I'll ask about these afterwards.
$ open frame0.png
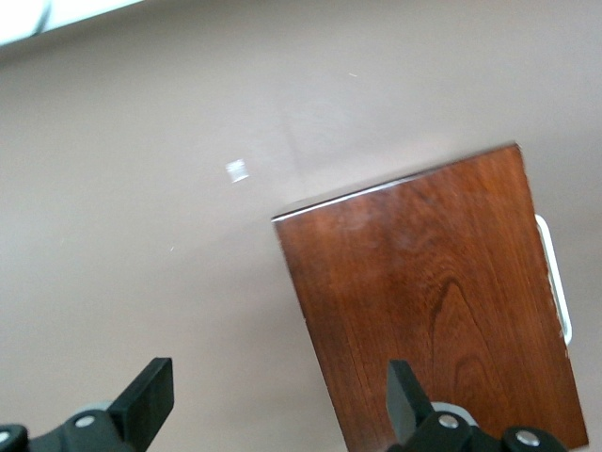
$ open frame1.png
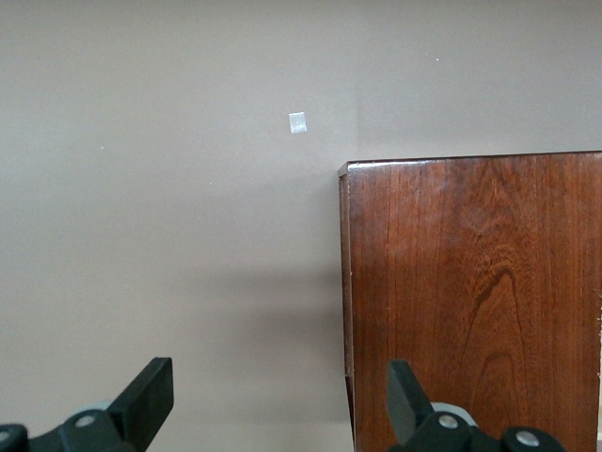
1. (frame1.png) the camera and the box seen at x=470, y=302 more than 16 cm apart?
Yes
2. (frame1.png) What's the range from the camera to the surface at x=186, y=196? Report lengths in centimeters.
57.4 cm or so.
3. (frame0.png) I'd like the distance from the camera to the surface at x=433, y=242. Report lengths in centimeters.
The surface at x=433, y=242 sits about 36.8 cm away.
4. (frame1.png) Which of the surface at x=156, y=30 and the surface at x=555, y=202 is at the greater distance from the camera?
The surface at x=156, y=30 lies farther out.
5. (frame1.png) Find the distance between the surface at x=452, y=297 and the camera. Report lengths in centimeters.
Around 36.9 cm.
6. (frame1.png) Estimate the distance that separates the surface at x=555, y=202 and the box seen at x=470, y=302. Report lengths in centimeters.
I get 12.8 cm.
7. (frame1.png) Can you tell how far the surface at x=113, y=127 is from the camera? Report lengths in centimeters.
Looks like 56.5 cm.
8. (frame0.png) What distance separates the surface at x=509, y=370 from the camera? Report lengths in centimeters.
About 38.5 cm.
